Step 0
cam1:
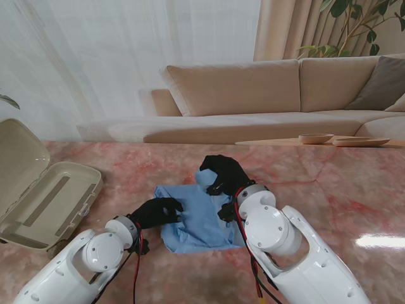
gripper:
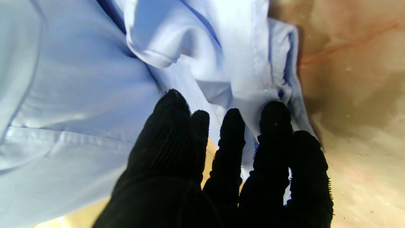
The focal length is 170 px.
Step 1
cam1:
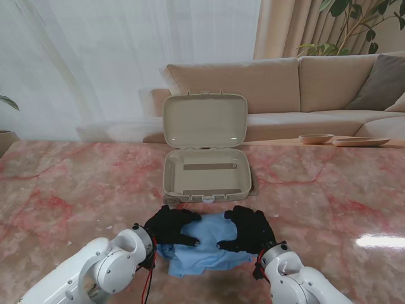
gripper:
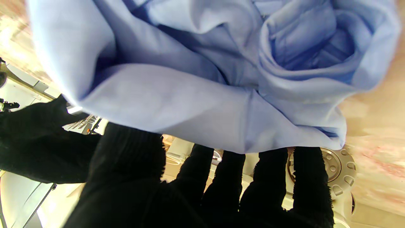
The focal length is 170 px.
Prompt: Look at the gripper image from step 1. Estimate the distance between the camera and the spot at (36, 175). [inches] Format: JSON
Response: {"value_in": 6.1}

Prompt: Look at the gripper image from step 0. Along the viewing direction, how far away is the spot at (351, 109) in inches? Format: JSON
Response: {"value_in": 3.5}

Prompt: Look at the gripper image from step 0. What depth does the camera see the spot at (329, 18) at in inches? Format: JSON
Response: {"value_in": 2.7}

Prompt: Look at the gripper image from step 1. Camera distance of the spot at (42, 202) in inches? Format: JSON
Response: {"value_in": 56.8}

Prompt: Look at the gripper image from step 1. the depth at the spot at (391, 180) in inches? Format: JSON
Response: {"value_in": 7.7}

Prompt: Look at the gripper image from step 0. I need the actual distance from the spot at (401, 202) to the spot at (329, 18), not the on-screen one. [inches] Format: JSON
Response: {"value_in": 4.7}

